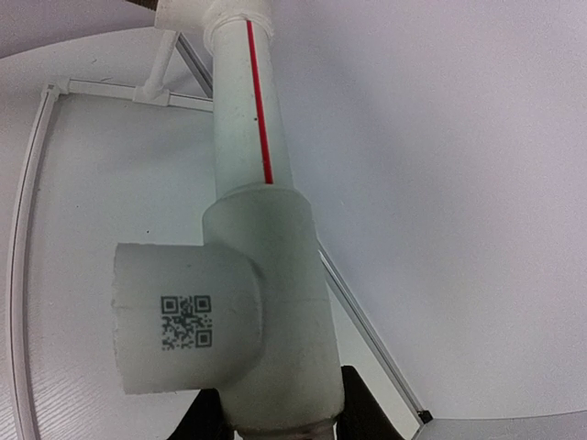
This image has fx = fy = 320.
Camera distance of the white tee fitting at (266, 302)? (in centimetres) 6.9
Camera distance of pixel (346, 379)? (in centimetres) 8.1
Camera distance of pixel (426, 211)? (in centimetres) 44.1
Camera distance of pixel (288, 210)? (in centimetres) 8.1
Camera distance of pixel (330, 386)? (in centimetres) 6.7
